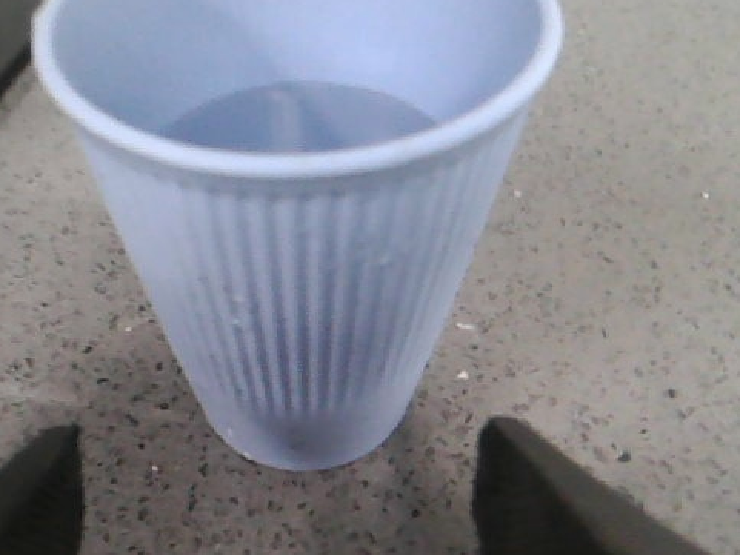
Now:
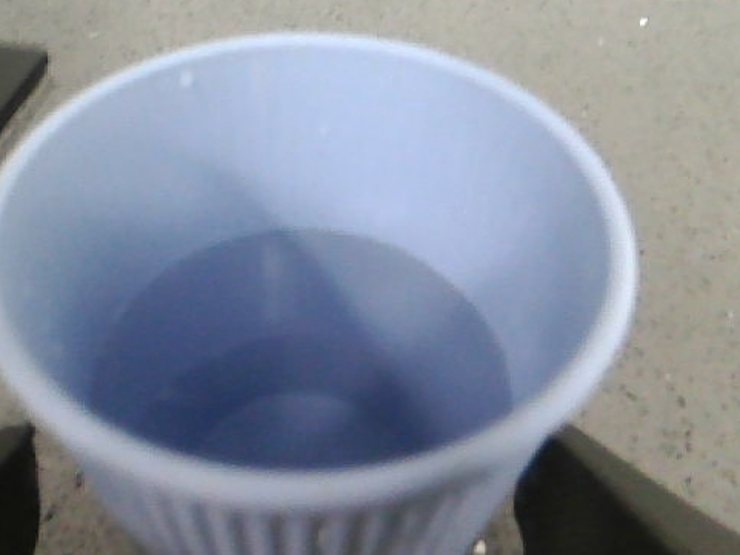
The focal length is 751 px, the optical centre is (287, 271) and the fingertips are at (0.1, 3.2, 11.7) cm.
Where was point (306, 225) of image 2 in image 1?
[310, 78]
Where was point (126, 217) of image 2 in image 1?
[153, 54]
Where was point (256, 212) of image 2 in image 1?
[266, 64]
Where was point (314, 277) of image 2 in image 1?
[315, 124]
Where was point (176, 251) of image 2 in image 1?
[196, 96]
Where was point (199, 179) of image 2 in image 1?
[216, 28]
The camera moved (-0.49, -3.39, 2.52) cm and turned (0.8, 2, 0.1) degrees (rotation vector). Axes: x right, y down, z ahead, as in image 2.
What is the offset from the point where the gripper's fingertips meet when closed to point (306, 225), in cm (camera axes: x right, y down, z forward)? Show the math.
Match in image 1: (310, 78)
Lens distortion: small
Without the rotation = (310, 78) rotated by (-0.8, -2, -0.1) degrees = (283, 89)
Disparity in y = 89 - 225 = -136 px
Pixels from centre = 89 - 271 = -182 px
Depth = (focal length · move down - pixels from centre · move ahead) / disparity = (751 · (-3.39) - (-182) · 2.52) / (-136) = (-2545.89 - (-458.64)) / (-136) = -2087.25 / (-136) = 15.3 cm
Right of the camera = (x - centre x) · depth / focal length = (306 - 287) · 15.3 / 751 = 0.4 cm
Down from the camera = (y - centre y) · depth / focal length = (225 - 271) · 15.3 / 751 = -0.9 cm
From the fingertips = (right, down, depth) - fingertips = (0.4, -0.9, 15.3) - (0.1, 3.2, 11.7) = (0.3, -4.1, 3.6) cm
Between the fingers? no
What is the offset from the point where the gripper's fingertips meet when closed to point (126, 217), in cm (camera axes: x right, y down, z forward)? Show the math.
Match in image 1: (153, 54)
Lens distortion: small
Without the rotation = (153, 54) rotated by (-0.8, -2, -0.1) degrees = (126, 64)
Disparity in y = 64 - 217 = -153 px
Pixels from centre = 64 - 271 = -207 px
Depth = (focal length · move down - pixels from centre · move ahead) / disparity = (751 · (-3.39) - (-207) · 2.52) / (-153) = (-2545.89 - (-521.64)) / (-153) = -2024.25 / (-153) = 13.2 cm
Right of the camera = (x - centre x) · depth / focal length = (126 - 287) · 13.2 / 751 = -2.8 cm
Down from the camera = (y - centre y) · depth / focal length = (217 - 271) · 13.2 / 751 = -0.9 cm
From the fingertips = (right, down, depth) - fingertips = (-2.8, -0.9, 13.2) - (0.1, 3.2, 11.7) = (-2.9, -4.1, 1.5) cm
Between the fingers? no
